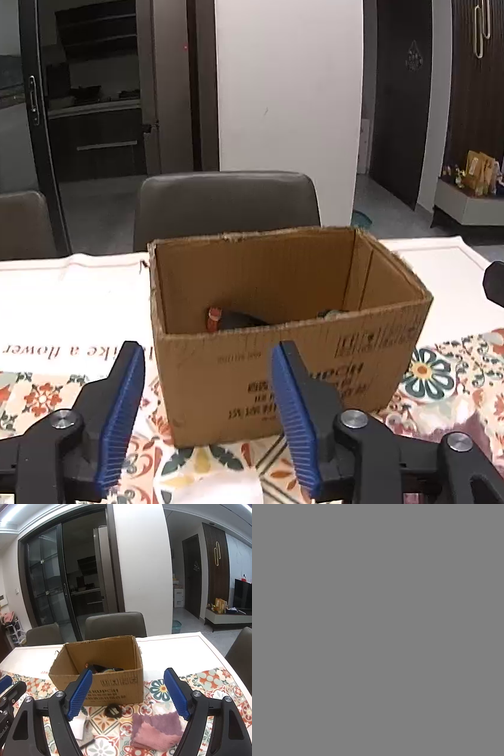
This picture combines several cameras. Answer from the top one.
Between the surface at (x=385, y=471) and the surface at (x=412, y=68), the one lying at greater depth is the surface at (x=412, y=68).
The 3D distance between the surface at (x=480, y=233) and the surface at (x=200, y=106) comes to 2.16 m.
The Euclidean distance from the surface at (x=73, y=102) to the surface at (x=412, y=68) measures 3.12 m.
